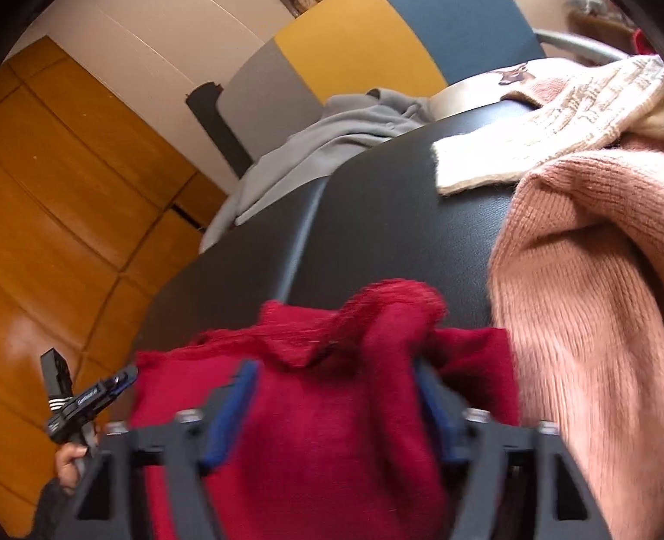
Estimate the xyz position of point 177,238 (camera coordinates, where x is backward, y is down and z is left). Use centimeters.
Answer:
(-112.1, -16.2, 74.5)

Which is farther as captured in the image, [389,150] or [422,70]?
[422,70]

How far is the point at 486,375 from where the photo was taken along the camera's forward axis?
84mm

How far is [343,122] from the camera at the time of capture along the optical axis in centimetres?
60.1

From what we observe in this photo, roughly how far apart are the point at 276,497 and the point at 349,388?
0.071m

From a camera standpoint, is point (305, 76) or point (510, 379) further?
point (305, 76)

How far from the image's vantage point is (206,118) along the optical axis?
2.927ft

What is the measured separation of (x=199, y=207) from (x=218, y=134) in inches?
18.50

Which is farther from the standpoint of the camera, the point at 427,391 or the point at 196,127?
the point at 196,127

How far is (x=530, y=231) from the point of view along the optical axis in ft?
0.364

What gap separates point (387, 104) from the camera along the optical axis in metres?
0.591

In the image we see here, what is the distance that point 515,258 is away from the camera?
11.3 centimetres

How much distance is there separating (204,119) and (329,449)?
1.207 metres

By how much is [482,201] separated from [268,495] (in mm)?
226

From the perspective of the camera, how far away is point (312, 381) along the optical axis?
143 mm

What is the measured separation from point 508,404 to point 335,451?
7.9 cm

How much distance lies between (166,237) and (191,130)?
0.589 meters

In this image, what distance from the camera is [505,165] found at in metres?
0.155

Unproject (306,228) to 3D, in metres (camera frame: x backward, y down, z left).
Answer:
(-0.313, -0.050, 0.030)

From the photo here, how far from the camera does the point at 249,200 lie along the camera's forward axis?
683 mm

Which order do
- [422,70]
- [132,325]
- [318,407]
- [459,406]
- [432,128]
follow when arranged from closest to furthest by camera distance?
[459,406], [318,407], [432,128], [422,70], [132,325]

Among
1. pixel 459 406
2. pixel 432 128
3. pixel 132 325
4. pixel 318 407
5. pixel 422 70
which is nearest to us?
pixel 459 406

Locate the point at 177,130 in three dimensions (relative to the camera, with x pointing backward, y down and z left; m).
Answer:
(-1.110, -0.772, 0.832)
